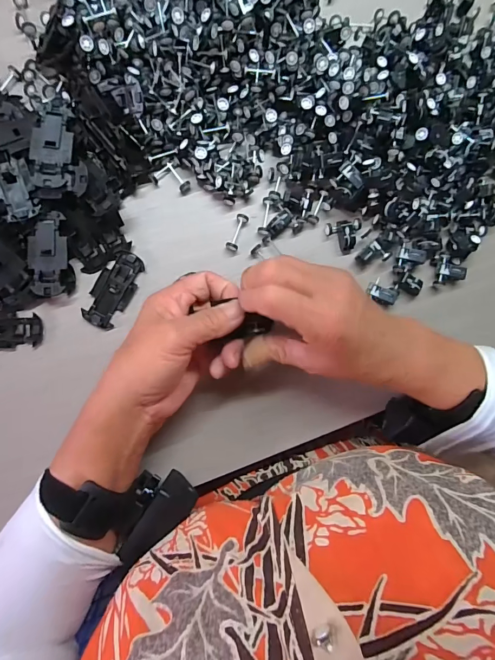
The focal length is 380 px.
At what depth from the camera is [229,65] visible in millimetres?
306

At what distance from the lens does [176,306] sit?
268mm

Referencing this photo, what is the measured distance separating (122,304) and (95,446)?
4.60 inches

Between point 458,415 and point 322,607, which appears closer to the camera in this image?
point 322,607

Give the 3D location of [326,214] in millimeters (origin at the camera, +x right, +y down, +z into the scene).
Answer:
(71, -104, 343)

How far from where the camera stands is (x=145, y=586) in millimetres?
246

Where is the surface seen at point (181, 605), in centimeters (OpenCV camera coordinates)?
(-3.8, 16.1, 22.2)

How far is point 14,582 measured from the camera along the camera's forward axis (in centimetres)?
25.0

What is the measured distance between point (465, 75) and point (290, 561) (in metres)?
0.429

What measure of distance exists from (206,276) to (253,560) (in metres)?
0.193

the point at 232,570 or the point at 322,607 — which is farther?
the point at 232,570

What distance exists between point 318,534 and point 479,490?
0.109 m

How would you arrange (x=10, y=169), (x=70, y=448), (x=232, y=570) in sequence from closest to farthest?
(x=232, y=570)
(x=70, y=448)
(x=10, y=169)

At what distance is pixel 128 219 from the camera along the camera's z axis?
0.319 metres

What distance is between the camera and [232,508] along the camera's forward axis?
27.7 centimetres

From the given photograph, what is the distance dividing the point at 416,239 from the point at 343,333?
16.6 centimetres

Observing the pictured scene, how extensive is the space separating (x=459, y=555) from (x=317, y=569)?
7.7 cm

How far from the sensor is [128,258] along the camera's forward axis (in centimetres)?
31.4

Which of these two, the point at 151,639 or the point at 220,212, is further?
the point at 220,212

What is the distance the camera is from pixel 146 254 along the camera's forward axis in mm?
321

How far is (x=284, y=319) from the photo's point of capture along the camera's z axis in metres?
0.238

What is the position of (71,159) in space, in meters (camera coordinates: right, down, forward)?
(-0.133, -0.128, 0.286)

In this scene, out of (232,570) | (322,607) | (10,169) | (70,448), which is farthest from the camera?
(10,169)
